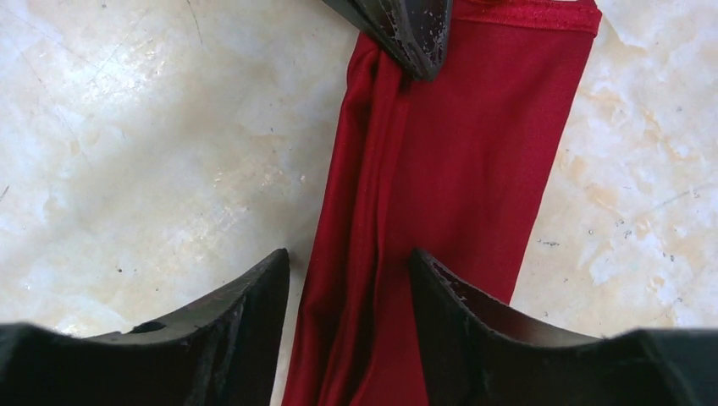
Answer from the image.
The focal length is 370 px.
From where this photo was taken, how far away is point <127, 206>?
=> 142 millimeters
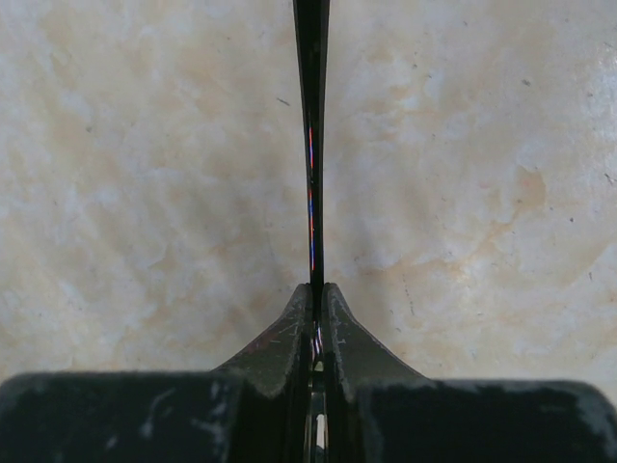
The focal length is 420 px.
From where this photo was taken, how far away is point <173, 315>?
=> 285 millimeters
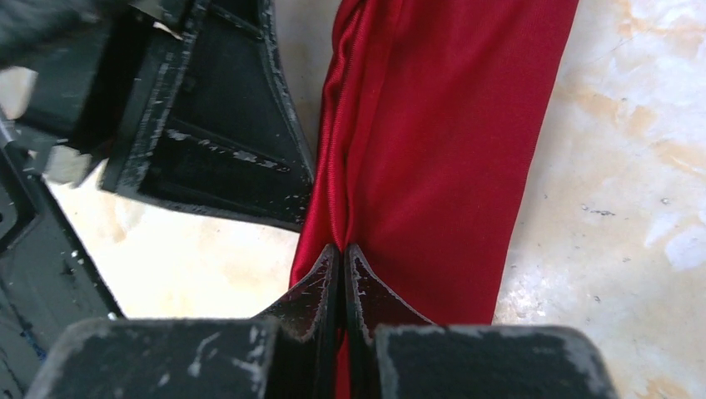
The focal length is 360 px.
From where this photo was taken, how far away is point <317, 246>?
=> 145 millimeters
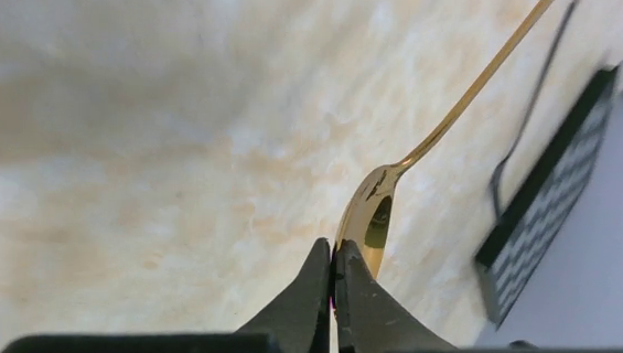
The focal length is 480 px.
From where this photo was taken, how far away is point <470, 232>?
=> 476 millimeters
